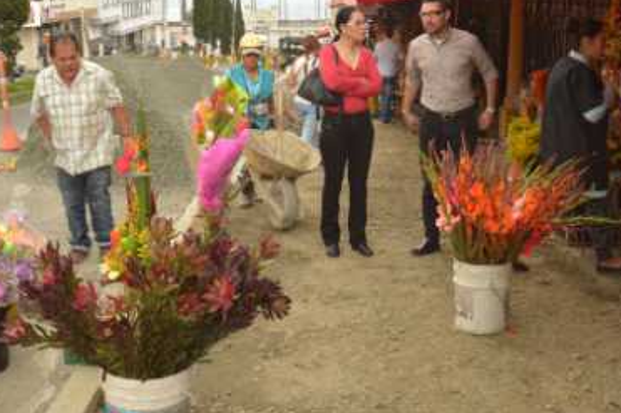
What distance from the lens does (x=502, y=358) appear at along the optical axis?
15.2 feet

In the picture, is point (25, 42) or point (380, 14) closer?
point (380, 14)

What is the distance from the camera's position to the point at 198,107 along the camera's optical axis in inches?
247

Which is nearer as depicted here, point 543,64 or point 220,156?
point 220,156

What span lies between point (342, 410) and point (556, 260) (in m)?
2.94

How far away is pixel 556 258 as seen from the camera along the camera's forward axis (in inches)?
255

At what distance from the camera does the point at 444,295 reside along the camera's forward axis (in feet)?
18.6

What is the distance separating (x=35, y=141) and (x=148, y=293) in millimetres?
9681

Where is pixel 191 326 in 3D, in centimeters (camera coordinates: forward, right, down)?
(337, -47, 48)

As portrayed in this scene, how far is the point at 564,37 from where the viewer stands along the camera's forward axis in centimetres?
868

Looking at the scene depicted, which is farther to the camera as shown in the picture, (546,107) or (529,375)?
(546,107)

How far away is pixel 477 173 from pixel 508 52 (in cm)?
704

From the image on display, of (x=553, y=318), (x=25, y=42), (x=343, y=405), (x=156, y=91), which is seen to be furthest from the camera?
(x=25, y=42)

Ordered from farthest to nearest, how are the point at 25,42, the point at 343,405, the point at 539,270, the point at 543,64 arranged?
1. the point at 25,42
2. the point at 543,64
3. the point at 539,270
4. the point at 343,405

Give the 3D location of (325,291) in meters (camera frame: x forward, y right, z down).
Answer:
(5.80, 0.11, 0.59)

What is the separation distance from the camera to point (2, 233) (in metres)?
4.71

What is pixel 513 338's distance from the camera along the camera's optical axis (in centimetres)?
491

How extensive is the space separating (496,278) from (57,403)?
7.99 ft

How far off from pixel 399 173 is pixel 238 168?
322cm

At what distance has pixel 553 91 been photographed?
5624mm

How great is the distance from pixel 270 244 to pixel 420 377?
1456 millimetres

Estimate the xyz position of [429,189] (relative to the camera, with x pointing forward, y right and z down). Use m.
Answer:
(6.28, 0.90, -0.13)

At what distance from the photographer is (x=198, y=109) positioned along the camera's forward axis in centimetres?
626
